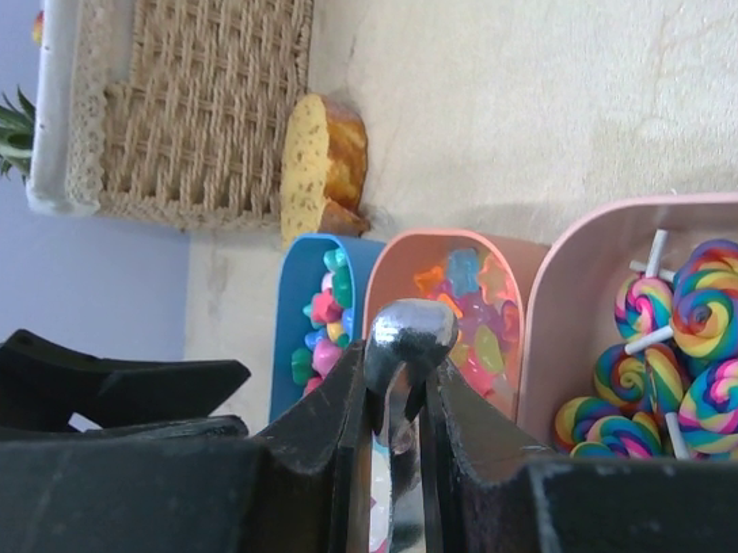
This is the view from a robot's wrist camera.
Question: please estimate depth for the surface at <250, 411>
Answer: about 0.513m

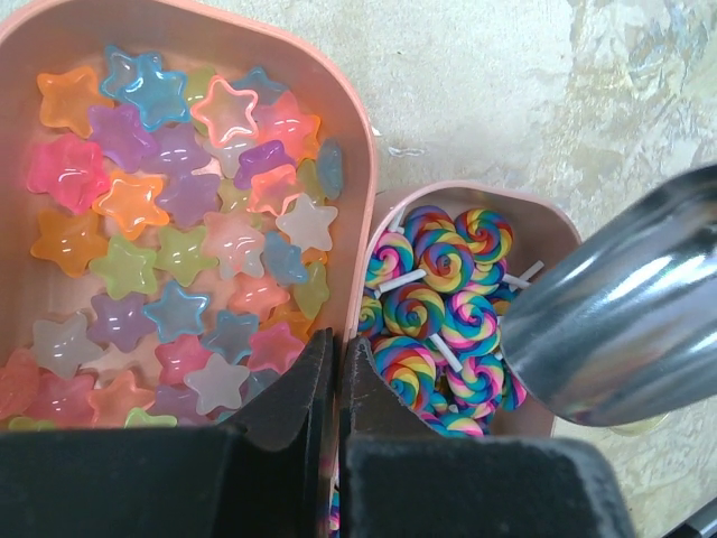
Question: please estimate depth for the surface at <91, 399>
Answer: about 0.142m

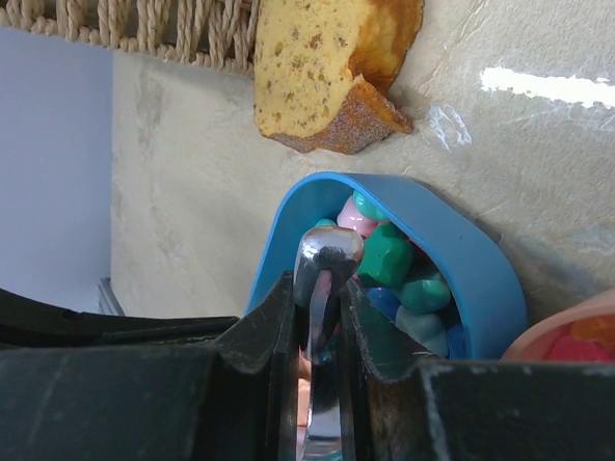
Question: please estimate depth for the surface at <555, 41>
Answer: about 0.122m

